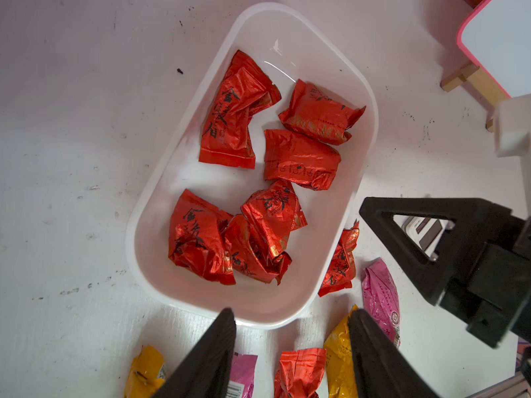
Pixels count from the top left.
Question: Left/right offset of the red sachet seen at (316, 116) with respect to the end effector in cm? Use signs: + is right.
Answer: 2.6

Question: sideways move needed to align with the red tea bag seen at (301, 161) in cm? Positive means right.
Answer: 1.0

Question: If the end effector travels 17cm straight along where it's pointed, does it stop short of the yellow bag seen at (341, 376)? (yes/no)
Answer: No.

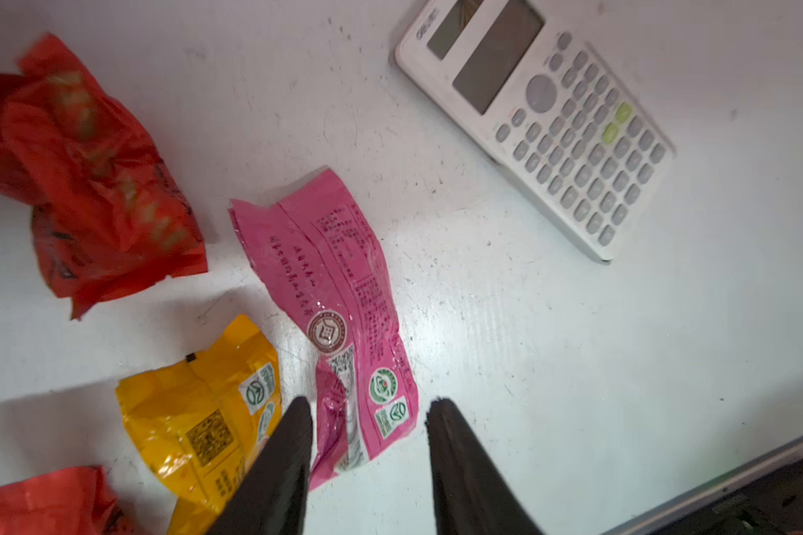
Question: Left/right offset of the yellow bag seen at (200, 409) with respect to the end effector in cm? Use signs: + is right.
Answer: -6.0

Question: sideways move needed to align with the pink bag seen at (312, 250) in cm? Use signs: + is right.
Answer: -2.3

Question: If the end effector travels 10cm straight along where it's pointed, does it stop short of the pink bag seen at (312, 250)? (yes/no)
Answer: No.

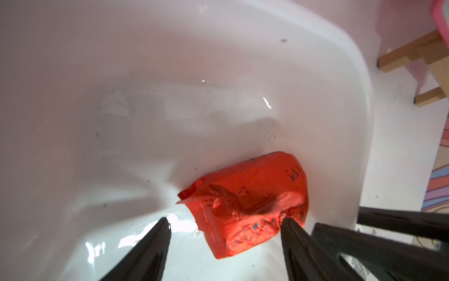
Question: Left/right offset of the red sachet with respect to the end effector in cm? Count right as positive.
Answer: 1.0

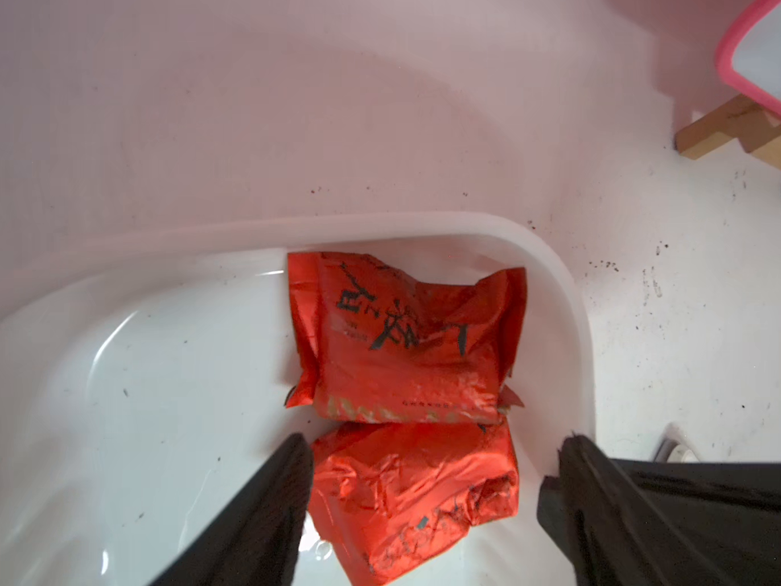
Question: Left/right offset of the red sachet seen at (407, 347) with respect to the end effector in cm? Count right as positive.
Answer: -0.9

